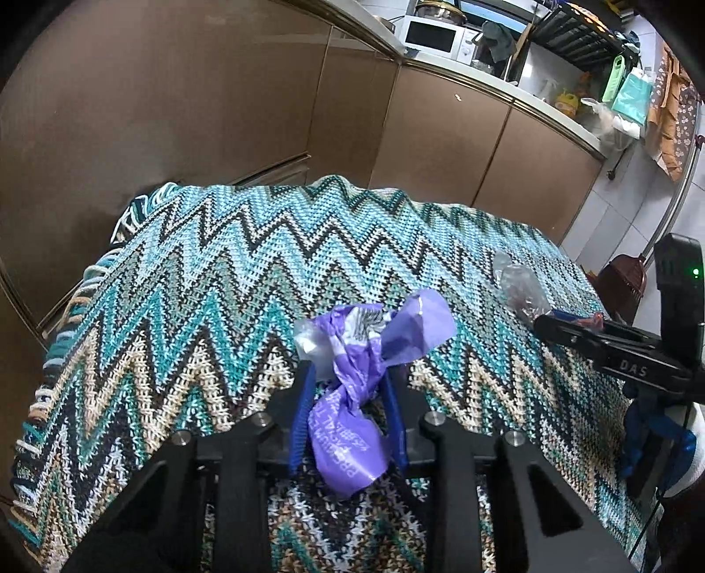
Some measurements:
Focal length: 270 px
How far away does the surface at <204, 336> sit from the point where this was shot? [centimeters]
13.3
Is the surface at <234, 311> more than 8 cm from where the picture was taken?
Yep
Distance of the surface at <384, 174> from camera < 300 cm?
Yep
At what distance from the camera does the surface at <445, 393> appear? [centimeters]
14.1
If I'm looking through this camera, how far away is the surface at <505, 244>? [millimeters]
296
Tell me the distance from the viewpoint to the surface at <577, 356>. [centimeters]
18.4
